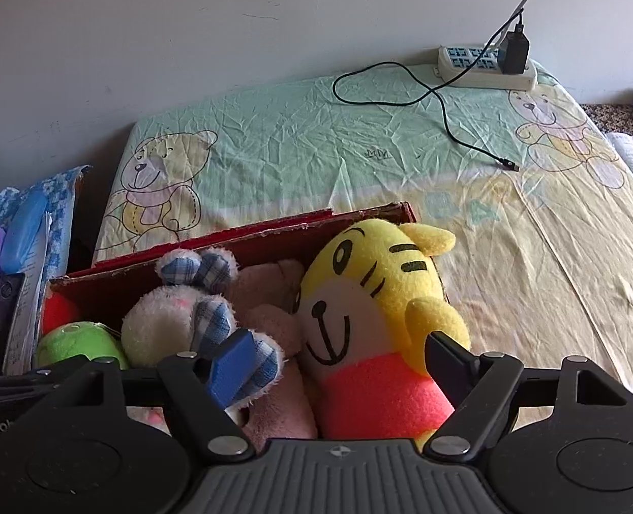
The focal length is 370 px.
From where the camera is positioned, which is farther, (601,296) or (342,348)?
(601,296)

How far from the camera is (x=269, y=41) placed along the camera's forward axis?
53.6cm

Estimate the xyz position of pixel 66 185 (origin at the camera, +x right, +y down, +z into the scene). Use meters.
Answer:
(-0.431, -0.116, 0.542)

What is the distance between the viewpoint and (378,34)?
545 mm

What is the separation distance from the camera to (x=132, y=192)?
0.492 meters

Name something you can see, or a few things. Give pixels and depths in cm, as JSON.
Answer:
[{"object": "yellow tiger plush", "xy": [366, 299], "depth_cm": 20.2}, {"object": "power strip", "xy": [485, 68], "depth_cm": 52.3}, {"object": "pink toy", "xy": [270, 314], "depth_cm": 23.5}]

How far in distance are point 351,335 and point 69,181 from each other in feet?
1.922

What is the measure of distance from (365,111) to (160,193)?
316 mm

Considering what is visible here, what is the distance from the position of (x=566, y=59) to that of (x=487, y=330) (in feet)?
2.179

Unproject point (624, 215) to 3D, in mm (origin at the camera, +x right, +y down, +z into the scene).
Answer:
(405, -51, 379)

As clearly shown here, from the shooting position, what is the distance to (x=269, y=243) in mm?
265

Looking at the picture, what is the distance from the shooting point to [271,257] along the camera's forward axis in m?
0.274

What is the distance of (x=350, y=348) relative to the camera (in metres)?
0.205

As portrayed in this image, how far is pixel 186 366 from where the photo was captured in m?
0.090

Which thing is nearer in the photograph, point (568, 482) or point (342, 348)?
point (568, 482)

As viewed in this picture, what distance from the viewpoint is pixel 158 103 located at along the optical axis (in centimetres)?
58.8

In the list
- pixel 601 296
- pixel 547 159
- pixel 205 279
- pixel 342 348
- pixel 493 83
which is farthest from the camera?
pixel 493 83

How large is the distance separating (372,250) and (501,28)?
1.991ft
